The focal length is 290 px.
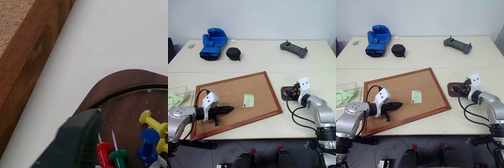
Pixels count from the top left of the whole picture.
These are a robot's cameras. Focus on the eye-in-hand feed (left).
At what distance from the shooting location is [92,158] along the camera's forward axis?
3.51 inches

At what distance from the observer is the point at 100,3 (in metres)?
0.213

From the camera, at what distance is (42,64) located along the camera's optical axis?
18.2cm

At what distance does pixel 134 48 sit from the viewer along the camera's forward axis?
17.6cm

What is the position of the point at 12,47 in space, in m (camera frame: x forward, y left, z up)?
(0.181, 0.043, 0.022)

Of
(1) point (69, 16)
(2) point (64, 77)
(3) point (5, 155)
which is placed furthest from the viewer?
(1) point (69, 16)

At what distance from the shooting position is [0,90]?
159mm

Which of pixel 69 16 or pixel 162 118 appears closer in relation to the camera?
pixel 162 118

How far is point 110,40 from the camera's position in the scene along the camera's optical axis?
0.607 feet

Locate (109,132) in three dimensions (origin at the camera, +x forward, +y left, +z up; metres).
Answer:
(0.136, -0.013, -0.024)

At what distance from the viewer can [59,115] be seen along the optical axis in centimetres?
15.7

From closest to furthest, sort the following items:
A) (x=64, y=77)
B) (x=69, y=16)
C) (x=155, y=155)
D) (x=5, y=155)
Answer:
(x=155, y=155), (x=5, y=155), (x=64, y=77), (x=69, y=16)

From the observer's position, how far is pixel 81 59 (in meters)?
0.180

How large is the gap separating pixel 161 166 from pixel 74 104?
5.9 cm

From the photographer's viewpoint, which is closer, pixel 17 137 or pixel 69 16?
pixel 17 137

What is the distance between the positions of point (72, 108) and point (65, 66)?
3.3cm

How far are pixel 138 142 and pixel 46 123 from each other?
0.052m

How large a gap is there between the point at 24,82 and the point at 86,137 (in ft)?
0.308

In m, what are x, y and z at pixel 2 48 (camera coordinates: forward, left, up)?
(0.185, 0.049, 0.022)

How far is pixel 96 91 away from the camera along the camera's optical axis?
149 millimetres

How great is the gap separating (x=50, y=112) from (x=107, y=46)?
57mm
